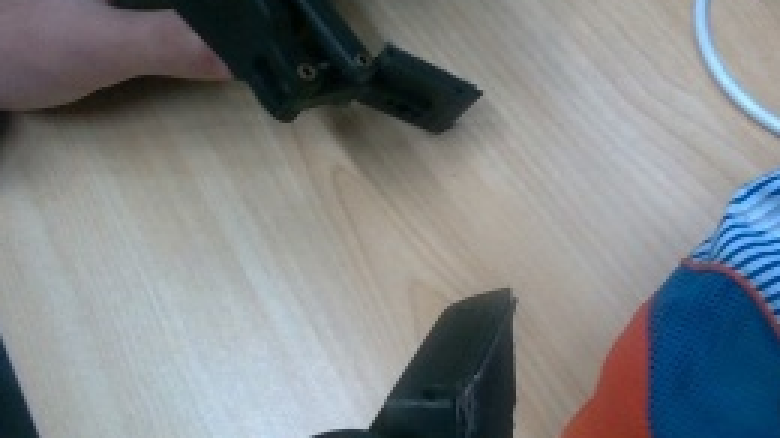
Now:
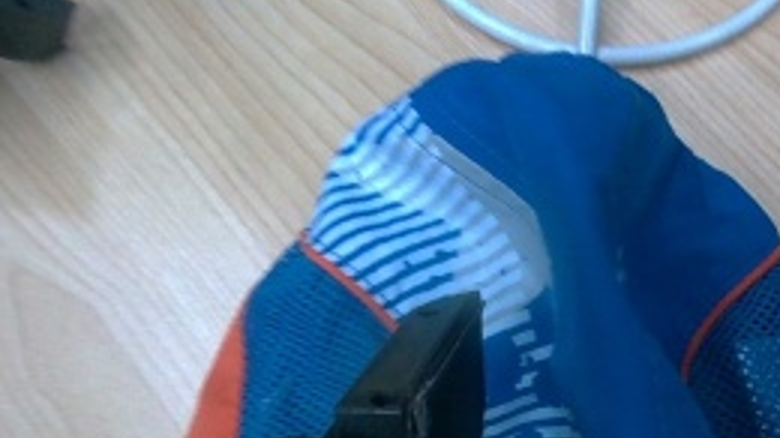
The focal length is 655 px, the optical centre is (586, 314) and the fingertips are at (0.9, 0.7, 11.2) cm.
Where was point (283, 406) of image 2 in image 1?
[680, 386]
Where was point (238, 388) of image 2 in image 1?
[645, 370]
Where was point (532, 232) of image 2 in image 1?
out of view
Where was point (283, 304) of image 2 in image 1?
[689, 307]
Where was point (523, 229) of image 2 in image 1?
out of view
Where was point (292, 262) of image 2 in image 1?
[693, 277]
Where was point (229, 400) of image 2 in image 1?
[634, 379]
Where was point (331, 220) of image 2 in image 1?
[736, 247]
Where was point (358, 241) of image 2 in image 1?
[759, 262]
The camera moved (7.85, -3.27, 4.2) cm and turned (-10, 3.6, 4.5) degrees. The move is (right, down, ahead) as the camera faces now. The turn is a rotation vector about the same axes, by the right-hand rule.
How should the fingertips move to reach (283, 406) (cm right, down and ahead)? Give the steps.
In image 1: (680, 386)
Lens distortion: small
Corrected for the turn = (680, 386) rotated by (10, -3.6, -4.5) degrees = (639, 265)
Parallax in x = 639 - 283 = 356 px
Pixels from centre = 639 - 586 = 53 px
Depth = (focal length × move right - pixels from centre × move ahead) / parallax = (655 × 7.85 - 53 × 4.2) / 356 = (5141.75 - 222.6) / 356 = 4919.15 / 356 = 13.8 cm
Right of the camera = (x - centre x) × depth / focal length = (283 - 586) × 13.8 / 655 = -6.4 cm
Down from the camera = (y - centre y) × depth / focal length = (406 - 314) × 13.8 / 655 = 1.9 cm
From the fingertips = (right, down, depth) - fingertips = (-6.4, 1.9, 13.8) - (0.9, 0.7, 11.2) = (-7.3, 1.2, 2.6) cm
Between the fingers? no
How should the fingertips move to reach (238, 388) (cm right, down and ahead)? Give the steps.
In image 1: (645, 370)
Lens distortion: small
Corrected for the turn = (645, 370) rotated by (10, -3.6, -4.5) degrees = (603, 252)
Parallax in x = 603 - 238 = 365 px
Pixels from centre = 603 - 586 = 17 px
Depth = (focal length × move right - pixels from centre × move ahead) / parallax = (655 × 7.85 - 17 × 4.2) / 365 = (5141.75 - 71.4) / 365 = 5070.35 / 365 = 13.9 cm
Right of the camera = (x - centre x) × depth / focal length = (238 - 586) × 13.9 / 655 = -7.4 cm
Down from the camera = (y - centre y) × depth / focal length = (388 - 314) × 13.9 / 655 = 1.6 cm
From the fingertips = (right, down, depth) - fingertips = (-7.4, 1.6, 13.9) - (0.9, 0.7, 11.2) = (-8.3, 0.9, 2.7) cm
Between the fingers? no
